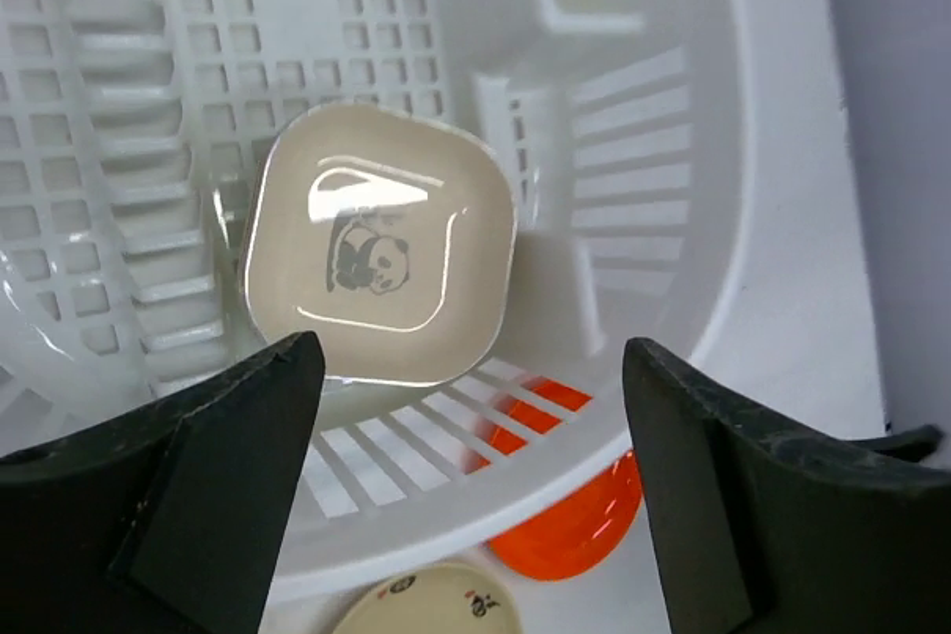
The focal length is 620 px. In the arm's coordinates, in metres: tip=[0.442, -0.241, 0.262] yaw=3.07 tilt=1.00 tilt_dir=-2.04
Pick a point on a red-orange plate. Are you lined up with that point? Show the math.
Red-orange plate: pixel (554, 548)
Going straight down, the gripper lands at: (289, 313)
Gap right in the picture ≈ 0.201 m
Gap up in the picture ≈ -0.181 m
Picture right, in the arm's axes = (cos(yaw), sin(yaw)) = (cos(3.07), sin(3.07)) = (-0.997, 0.072)
Picture up, in the arm's axes = (-sin(yaw), cos(yaw)) = (-0.072, -0.997)
Move = gap right · picture right + gap up · picture up = 0.201 · (-0.997, 0.072) + (-0.181) · (-0.072, -0.997) = (-0.187, 0.195) m
Target = tip + move = (0.442, -0.241) + (-0.187, 0.195) = (0.255, -0.046) m
Length of the move = √((-0.187)² + 0.195²) = 0.270 m
Lined up (within 0.02 m)? 0.270 ≥ 0.02, so no
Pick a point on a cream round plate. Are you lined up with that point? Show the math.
Cream round plate: pixel (445, 608)
Going straight down, the gripper lands at: (289, 313)
Gap right in the picture ≈ 0.116 m
Gap up in the picture ≈ -0.207 m
Picture right, in the arm's axes = (cos(yaw), sin(yaw)) = (cos(3.07), sin(3.07)) = (-0.997, 0.072)
Picture up, in the arm's axes = (-sin(yaw), cos(yaw)) = (-0.072, -0.997)
Move = gap right · picture right + gap up · picture up = 0.116 · (-0.997, 0.072) + (-0.207) · (-0.072, -0.997) = (-0.101, 0.215) m
Target = tip + move = (0.442, -0.241) + (-0.101, 0.215) = (0.341, -0.026) m
Length of the move = √((-0.101)² + 0.215²) = 0.238 m
Lined up (within 0.02 m)? 0.238 ≥ 0.02, so no
